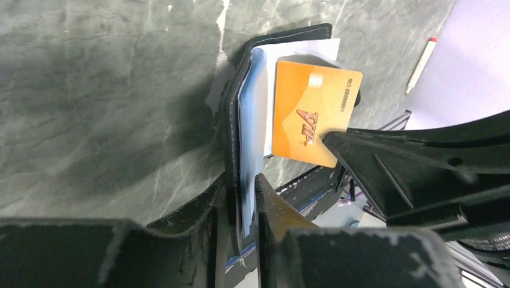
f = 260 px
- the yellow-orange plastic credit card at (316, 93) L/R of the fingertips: right
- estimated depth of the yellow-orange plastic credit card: 0.176 m
